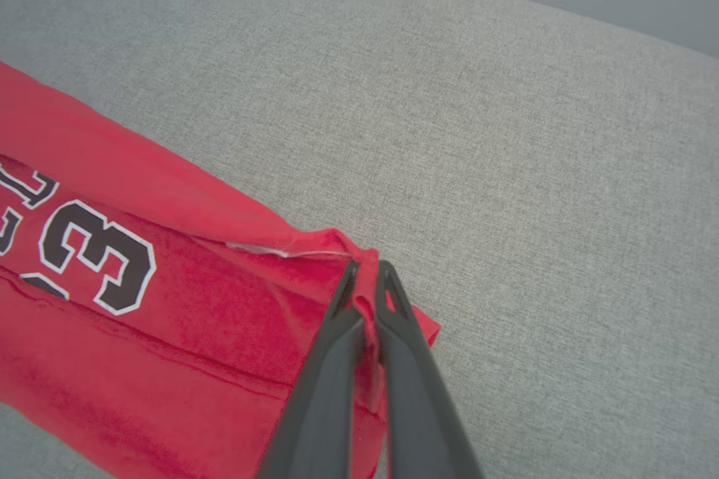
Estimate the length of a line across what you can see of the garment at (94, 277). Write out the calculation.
Actual size ≈ 15.6 cm
Edge pixels: (21, 412), (164, 149)
Apparent size = sqrt((164 - 21)^2 + (412 - 149)^2) = 299 px
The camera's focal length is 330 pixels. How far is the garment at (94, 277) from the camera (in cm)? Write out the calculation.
Distance from the camera = focal length * actual size / apparent size = 330 * 15.6 / 299 = 17.2 cm
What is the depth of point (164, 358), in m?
0.16
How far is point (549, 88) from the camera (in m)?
0.21
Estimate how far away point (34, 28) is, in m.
0.24
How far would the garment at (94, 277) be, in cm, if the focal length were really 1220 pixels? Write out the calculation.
Distance from the camera = focal length * actual size / apparent size = 1220 * 15.6 / 299 = 63.7 cm
